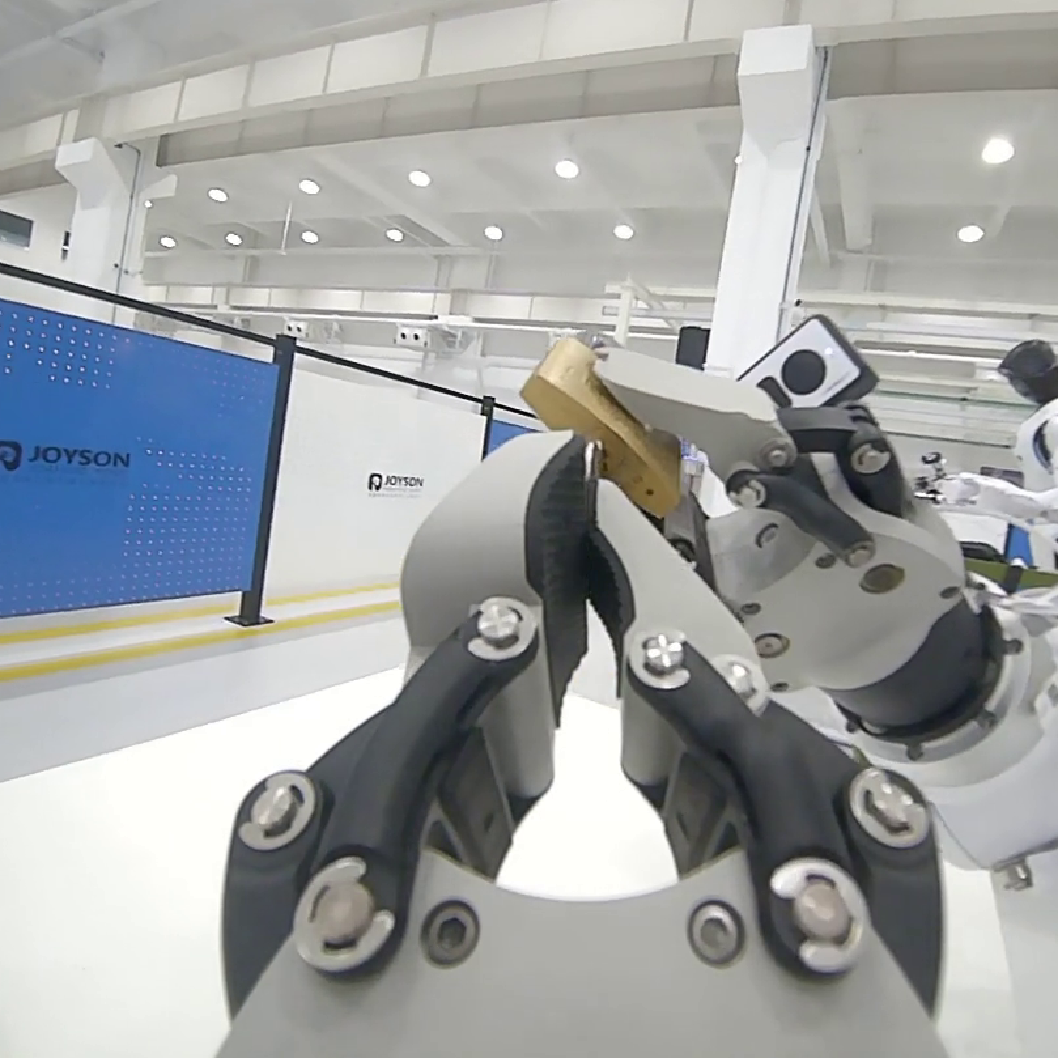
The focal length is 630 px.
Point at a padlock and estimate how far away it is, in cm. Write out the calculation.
Pixel: (604, 428)
Endpoints: (543, 360), (679, 496)
Apparent size = √((679 - 543)² + (496 - 360)²) = 192 px
True size ≈ 4.6 cm
Depth = focal length × true size / apparent size = 630 × 4.6 / 192 = 15.1 cm
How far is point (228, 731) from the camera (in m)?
0.50
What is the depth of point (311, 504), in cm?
272.6
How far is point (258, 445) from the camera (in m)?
2.43
